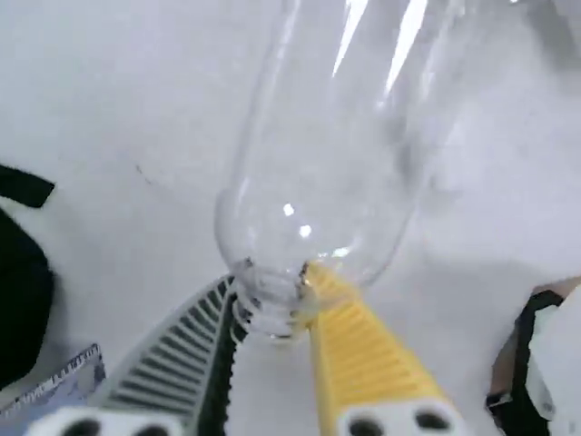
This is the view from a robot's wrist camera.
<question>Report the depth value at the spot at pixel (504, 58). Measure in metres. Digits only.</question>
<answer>0.179</answer>
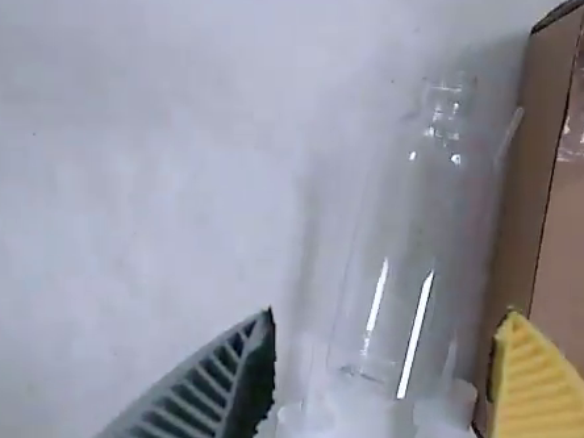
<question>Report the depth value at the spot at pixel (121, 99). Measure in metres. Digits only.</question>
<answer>0.219</answer>
